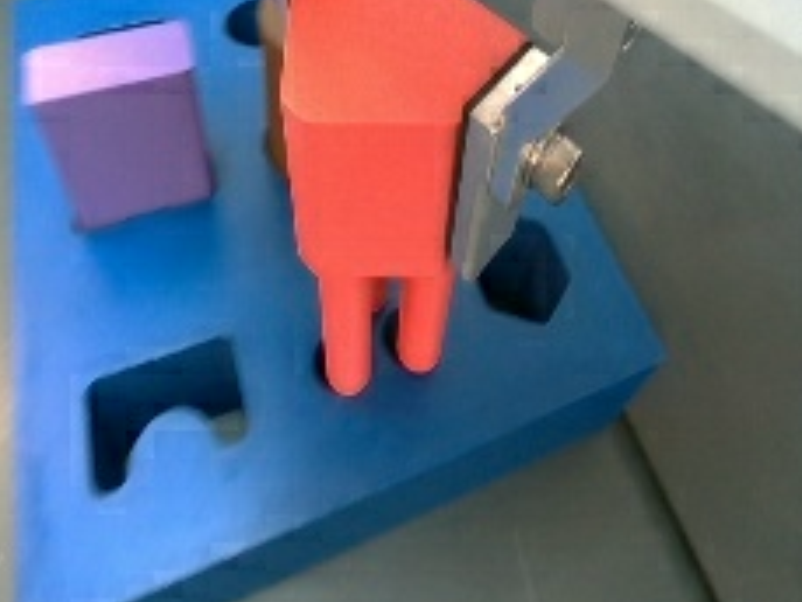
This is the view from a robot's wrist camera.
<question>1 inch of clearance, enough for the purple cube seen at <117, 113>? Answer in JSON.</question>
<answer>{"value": false}</answer>
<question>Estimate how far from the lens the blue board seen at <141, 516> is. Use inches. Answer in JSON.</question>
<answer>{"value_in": 6.6}</answer>
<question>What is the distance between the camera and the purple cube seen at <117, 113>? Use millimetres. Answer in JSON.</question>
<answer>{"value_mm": 185}</answer>
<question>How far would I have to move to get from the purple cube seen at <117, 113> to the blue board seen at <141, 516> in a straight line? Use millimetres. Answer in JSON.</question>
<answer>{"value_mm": 100}</answer>
